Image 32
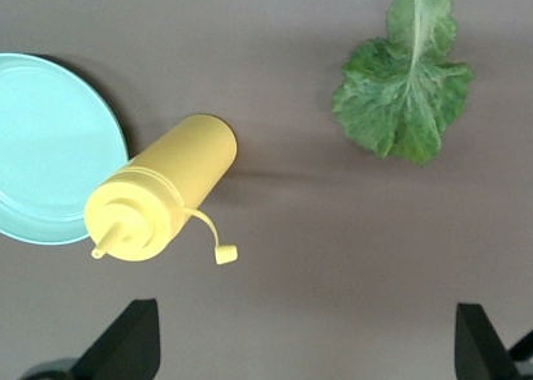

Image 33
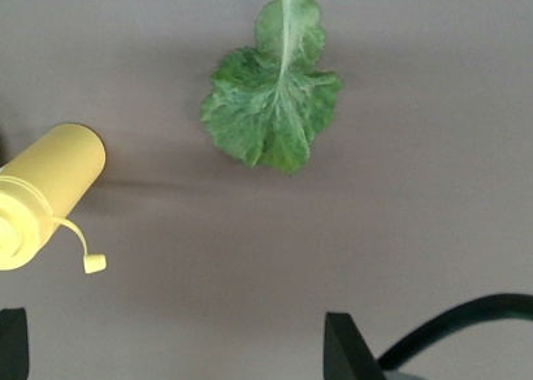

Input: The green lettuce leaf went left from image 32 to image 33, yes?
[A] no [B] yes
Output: [B] yes
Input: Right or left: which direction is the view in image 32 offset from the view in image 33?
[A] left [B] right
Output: [A] left
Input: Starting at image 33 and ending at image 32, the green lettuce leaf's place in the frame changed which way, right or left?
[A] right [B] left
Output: [A] right
